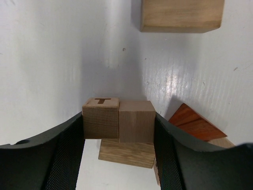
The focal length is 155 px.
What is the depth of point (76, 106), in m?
0.163
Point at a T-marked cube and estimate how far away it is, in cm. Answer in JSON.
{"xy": [101, 118], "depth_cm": 12.4}
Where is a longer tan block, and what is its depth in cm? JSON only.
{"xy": [179, 15], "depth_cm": 11.3}
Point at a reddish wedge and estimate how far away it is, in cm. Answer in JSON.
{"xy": [192, 124], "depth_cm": 13.1}
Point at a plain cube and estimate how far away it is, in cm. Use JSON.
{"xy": [136, 120], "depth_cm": 12.5}
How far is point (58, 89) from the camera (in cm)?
15.8
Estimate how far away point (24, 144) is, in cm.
7.1
